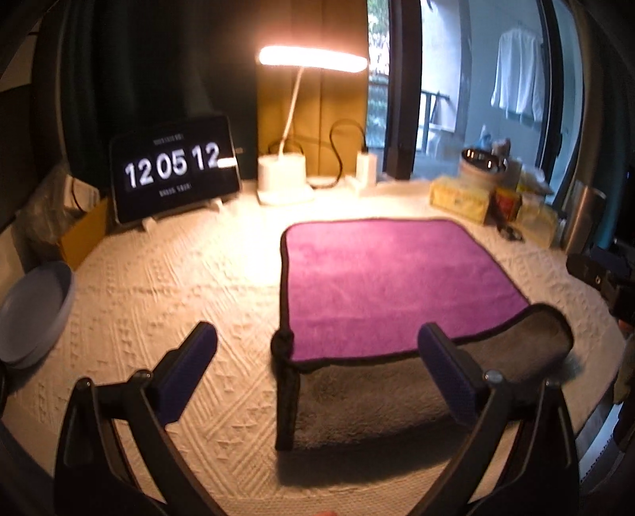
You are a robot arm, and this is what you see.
Is the towel near (389, 278) at a shallower depth than the tablet clock near (175, 167)? True or false?
true
Point (501, 262) closer than the lit desk lamp near (286, 179)? True or false?
true
If you stretched a string from the lit desk lamp near (286, 179) straight to point (338, 164), how long would it be?
Estimated: 13.8 centimeters.
please estimate depth for point (372, 357)
17.8 centimeters or so.
At what distance from the camera does point (279, 60) appear?
The depth is 23.3 centimeters.
